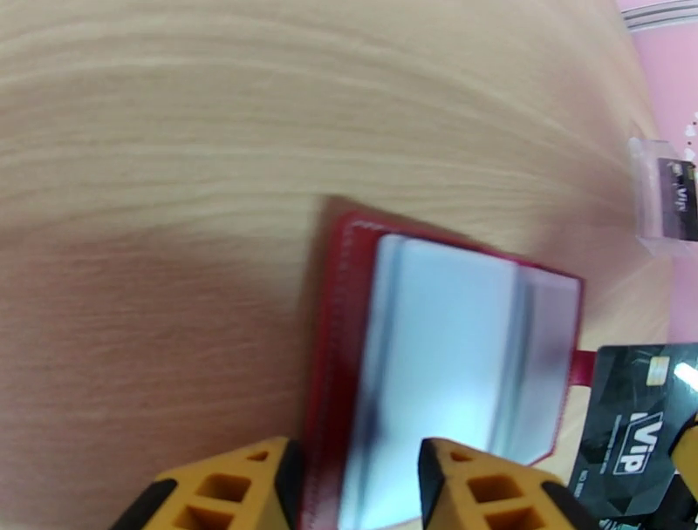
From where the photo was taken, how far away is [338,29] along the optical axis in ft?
0.317

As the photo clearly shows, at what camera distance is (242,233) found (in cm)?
8.6

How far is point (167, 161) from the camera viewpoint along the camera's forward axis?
7.5cm

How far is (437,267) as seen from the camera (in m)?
0.108

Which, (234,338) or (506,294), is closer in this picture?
(234,338)

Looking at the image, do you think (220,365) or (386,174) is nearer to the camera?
(220,365)

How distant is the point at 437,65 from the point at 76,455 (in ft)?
0.559

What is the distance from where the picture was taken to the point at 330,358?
94mm

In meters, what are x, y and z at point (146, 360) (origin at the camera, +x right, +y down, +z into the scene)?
(-0.049, 0.021, 0.074)

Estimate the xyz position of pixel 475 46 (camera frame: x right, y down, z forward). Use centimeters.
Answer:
(5.4, -9.9, 13.0)

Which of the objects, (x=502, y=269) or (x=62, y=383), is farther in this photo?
(x=502, y=269)

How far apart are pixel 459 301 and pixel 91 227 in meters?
0.106

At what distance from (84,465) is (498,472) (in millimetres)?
103

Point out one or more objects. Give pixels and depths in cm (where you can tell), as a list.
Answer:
- dark card [632, 436]: 10.5 cm
- red card holder [336, 366]: 9.4 cm
- clear case [647, 187]

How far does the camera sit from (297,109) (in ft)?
0.301

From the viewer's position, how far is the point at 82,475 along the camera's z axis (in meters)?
0.062

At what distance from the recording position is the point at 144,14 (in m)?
0.066

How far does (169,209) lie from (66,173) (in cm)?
2.9
